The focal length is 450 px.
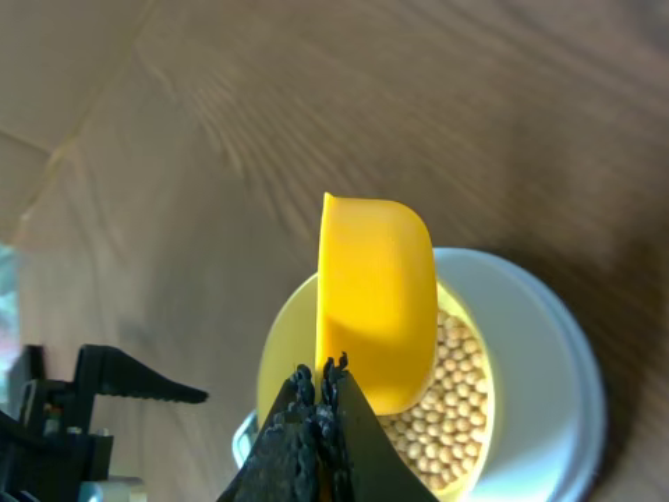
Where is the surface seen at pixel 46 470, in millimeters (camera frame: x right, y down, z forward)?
(-107, 81, 160)

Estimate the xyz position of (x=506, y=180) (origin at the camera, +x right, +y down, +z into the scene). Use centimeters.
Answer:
(10.3, -4.2, 27.8)

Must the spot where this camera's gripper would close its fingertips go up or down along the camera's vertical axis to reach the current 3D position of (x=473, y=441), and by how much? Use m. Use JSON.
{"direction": "down", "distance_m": 0.048}

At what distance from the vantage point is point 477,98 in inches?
12.11

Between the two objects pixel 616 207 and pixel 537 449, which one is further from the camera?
pixel 616 207

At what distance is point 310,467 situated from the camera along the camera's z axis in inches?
2.57

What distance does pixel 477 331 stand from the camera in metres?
0.172

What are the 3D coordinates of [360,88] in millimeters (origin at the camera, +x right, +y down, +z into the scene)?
(21, -135, 377)

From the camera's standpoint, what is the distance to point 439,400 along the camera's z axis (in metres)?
0.211

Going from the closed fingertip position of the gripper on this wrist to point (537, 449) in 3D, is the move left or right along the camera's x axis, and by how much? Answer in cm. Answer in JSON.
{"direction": "right", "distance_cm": 9.0}

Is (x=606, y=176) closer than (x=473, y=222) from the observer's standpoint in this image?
Yes

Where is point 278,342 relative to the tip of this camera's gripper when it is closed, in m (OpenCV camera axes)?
(-0.024, 0.014, 0.145)

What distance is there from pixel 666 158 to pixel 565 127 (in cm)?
5.3

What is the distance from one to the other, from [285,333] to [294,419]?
16.9 cm

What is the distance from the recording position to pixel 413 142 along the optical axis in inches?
12.92

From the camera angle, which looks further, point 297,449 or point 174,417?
point 174,417

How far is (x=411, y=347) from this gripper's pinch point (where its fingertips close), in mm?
33

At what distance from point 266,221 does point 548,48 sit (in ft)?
0.798

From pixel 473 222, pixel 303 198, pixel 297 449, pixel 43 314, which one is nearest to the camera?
pixel 297 449

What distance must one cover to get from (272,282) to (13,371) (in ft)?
1.552

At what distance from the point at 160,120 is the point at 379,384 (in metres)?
0.580

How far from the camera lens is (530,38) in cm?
29.7

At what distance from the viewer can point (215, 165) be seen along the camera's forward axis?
0.477 m

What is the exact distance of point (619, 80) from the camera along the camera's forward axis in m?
0.256

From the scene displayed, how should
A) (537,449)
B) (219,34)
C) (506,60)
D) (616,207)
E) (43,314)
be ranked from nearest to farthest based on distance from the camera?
(537,449), (616,207), (506,60), (219,34), (43,314)

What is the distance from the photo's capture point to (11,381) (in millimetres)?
581

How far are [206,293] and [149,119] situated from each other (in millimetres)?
331
